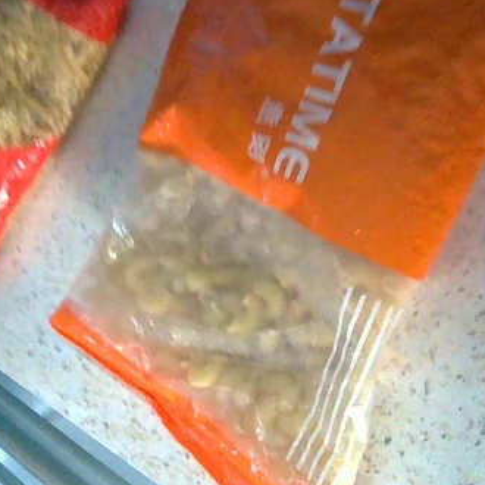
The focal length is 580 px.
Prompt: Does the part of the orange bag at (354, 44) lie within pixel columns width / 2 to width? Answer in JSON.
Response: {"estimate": "yes"}

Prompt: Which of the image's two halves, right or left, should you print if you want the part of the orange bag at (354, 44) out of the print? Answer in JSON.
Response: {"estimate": "left"}

